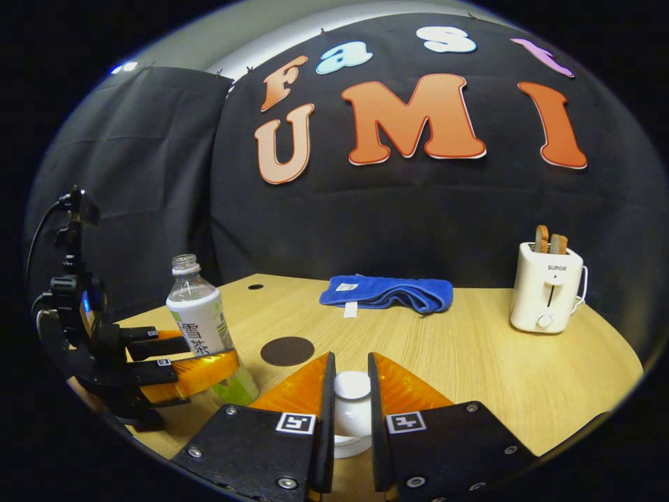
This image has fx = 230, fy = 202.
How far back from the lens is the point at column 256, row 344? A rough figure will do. Around 37 centimeters.
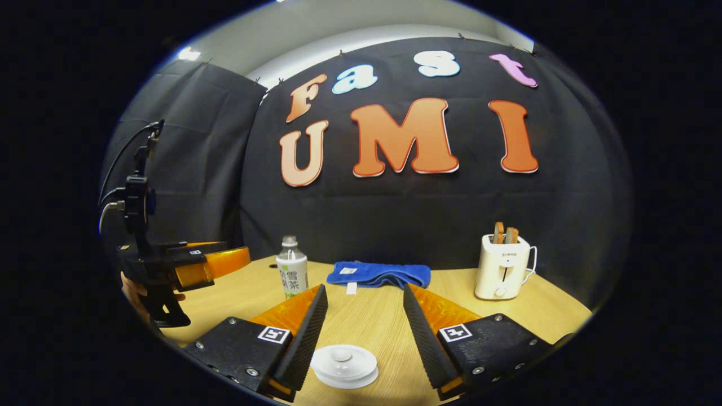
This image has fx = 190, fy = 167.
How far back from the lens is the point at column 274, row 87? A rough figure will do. Around 97 centimeters.
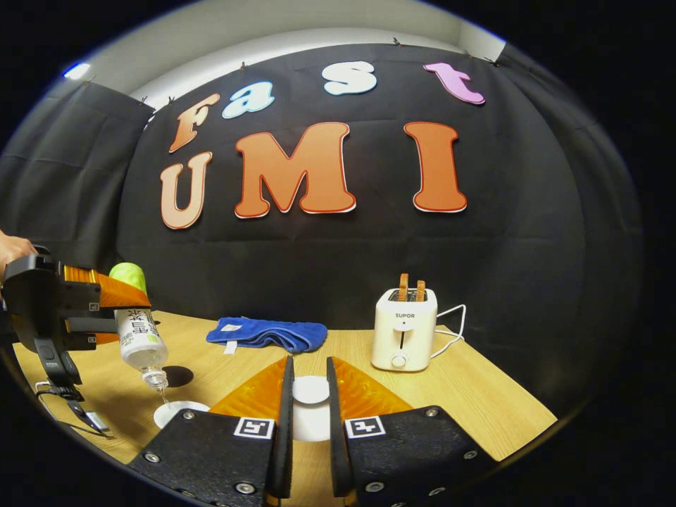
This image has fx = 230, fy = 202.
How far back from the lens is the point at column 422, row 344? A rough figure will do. Around 35 centimeters.
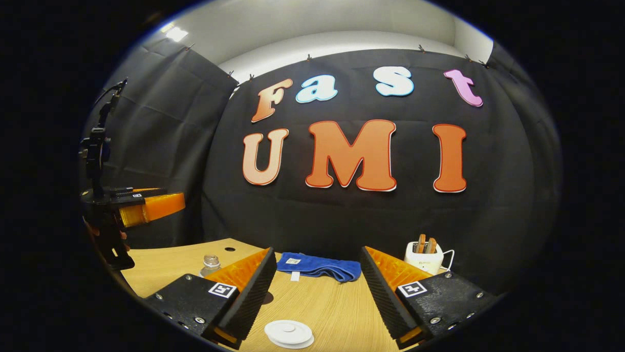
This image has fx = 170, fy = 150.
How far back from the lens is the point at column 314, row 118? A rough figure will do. Around 73 centimeters.
